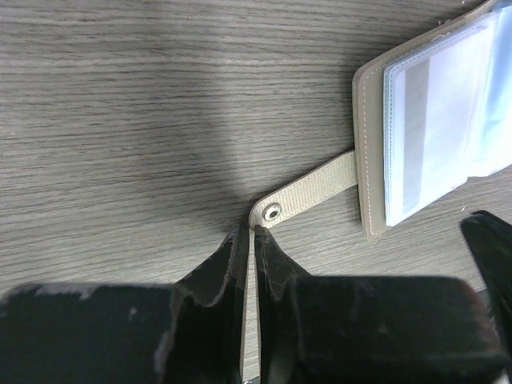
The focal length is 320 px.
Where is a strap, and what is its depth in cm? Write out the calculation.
Position in the image: (334, 176)
Edge pixels: (250, 220), (355, 166)
Size in pixels = √((355 - 250)² + (220 - 166)²) = 118 px
Physical size ≈ 5.9 cm
Depth = focal length · physical size / size in pixels = 320 · 5.9 / 118 = 16.0 cm
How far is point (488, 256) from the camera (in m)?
0.113
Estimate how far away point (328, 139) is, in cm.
14.4
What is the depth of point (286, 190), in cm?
14.8
